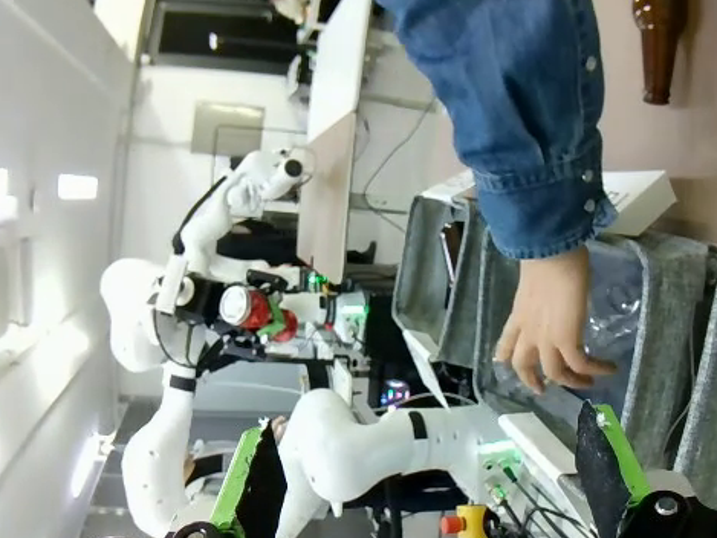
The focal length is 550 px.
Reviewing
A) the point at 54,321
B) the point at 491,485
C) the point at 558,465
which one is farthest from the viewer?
the point at 54,321

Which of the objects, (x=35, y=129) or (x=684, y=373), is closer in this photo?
(x=684, y=373)

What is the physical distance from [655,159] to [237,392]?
16.573ft

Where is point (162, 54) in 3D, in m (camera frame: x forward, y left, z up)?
(5.312, 2.067, 2.246)

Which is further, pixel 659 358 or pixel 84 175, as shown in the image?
pixel 84 175

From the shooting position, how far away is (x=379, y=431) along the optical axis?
913 mm

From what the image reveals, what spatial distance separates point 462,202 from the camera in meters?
0.715

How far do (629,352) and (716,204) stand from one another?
17.2cm

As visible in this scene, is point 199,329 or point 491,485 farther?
point 491,485

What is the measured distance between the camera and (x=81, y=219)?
4.096 m

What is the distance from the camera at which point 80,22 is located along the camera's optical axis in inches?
134.93

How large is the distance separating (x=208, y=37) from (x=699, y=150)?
228.70 inches

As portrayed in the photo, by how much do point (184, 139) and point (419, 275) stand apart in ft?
16.547

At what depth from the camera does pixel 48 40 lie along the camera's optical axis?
293.2 centimetres

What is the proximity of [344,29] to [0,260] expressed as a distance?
219.3cm

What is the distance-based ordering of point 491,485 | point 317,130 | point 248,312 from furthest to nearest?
point 317,130 → point 491,485 → point 248,312

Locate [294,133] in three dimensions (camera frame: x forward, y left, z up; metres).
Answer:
(5.696, 0.681, 1.411)

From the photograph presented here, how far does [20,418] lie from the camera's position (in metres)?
2.836

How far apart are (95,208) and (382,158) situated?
2909 millimetres

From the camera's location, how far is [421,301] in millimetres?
980

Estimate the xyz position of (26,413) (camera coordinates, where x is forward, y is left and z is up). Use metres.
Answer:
(2.939, 2.064, -0.850)

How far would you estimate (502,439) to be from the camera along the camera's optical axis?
2.999 ft

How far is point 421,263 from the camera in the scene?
0.970m
